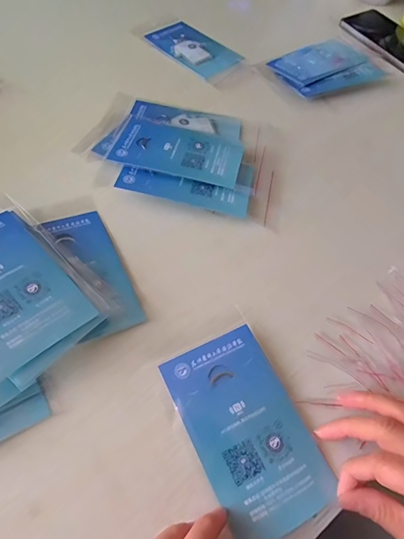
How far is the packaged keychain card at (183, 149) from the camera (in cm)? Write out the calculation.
Endpoints: (116, 139), (240, 167)
Actual size ≈ 13.9 cm
Size in the image = √((240 − 116)² + (167 − 139)²) = 127 px
Focal length ≈ 370 px
Distance = focal length × actual size ÷ size in the image = 370 × 13.9 ÷ 127 = 40.5 cm
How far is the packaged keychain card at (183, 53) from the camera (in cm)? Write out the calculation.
Endpoints: (145, 23), (230, 77)
Actual size ≈ 15.0 cm
Size in the image = √((230 − 145)² + (77 − 23)²) = 101 px
Distance = focal length × actual size ÷ size in the image = 370 × 15.0 ÷ 101 = 55.0 cm
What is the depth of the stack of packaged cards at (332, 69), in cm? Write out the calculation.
Endpoints: (266, 63), (384, 76)
Actual size ≈ 16.8 cm
Size in the image = √((384 − 266)² + (76 − 63)²) = 119 px
Distance = focal length × actual size ÷ size in the image = 370 × 16.8 ÷ 119 = 52.2 cm
